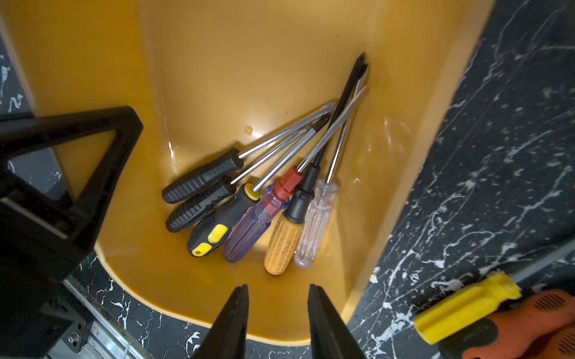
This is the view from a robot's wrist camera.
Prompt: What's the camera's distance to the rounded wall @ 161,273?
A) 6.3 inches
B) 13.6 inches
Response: A) 6.3 inches

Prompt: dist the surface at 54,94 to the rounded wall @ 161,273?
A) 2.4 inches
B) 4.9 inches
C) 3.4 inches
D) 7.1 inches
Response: B) 4.9 inches

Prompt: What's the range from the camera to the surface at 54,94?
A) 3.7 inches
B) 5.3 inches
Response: A) 3.7 inches

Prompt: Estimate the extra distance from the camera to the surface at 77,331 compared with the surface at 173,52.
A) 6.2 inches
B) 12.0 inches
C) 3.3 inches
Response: A) 6.2 inches

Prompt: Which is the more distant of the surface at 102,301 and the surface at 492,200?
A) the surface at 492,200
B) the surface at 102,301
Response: B) the surface at 102,301

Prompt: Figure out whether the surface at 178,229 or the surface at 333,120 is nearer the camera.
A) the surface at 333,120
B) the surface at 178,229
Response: A) the surface at 333,120

